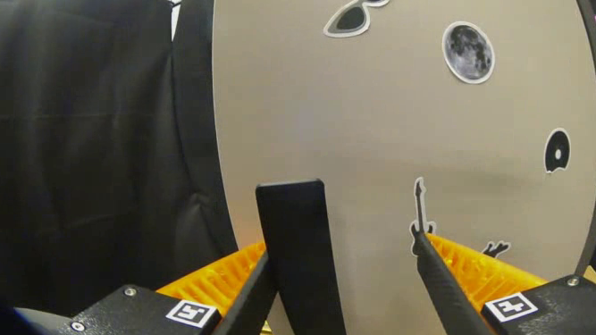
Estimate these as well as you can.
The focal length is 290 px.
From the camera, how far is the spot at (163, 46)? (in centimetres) Around 116.1 centimetres.
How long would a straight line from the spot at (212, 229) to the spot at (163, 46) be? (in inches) The distance is about 37.8 inches.
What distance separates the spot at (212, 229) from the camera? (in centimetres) 121.3 centimetres.
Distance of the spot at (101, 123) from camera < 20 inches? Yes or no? no
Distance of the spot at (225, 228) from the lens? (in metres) The spot at (225, 228) sits about 1.207 metres away.
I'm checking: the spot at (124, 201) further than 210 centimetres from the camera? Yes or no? no
